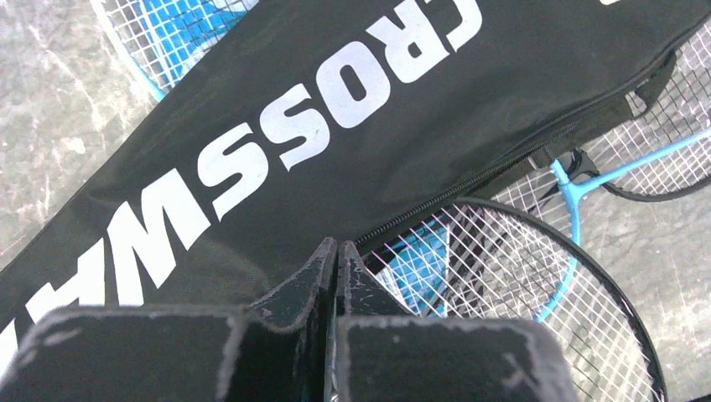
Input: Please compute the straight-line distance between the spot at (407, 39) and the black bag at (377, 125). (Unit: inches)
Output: 2.2 in.
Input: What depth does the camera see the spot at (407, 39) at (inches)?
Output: 8.8 in.
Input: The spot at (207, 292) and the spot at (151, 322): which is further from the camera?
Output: The spot at (207, 292).
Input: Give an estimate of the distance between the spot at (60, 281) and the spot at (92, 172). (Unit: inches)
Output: 3.5 in.
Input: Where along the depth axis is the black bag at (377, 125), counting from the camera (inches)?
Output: 9.0 in.
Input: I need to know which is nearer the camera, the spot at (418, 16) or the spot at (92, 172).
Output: The spot at (418, 16).
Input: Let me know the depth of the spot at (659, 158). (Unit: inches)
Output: 11.9 in.
